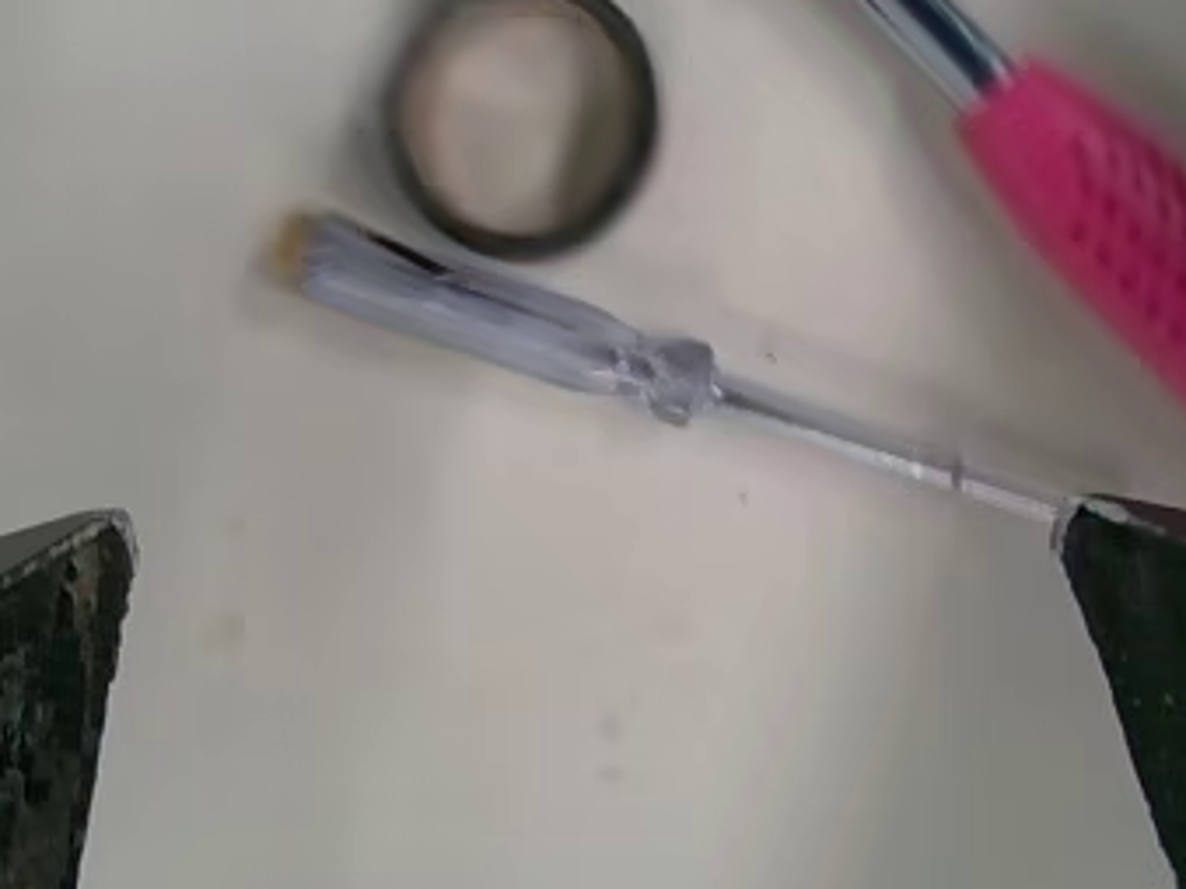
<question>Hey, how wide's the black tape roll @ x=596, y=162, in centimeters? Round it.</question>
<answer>4 centimeters.</answer>
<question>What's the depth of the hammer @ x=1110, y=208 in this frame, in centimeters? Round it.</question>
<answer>17 centimeters.</answer>
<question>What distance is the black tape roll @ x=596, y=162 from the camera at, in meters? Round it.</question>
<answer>0.20 meters.</answer>
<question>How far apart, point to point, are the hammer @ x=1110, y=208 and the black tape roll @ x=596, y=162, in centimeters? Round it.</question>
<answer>7 centimeters.</answer>
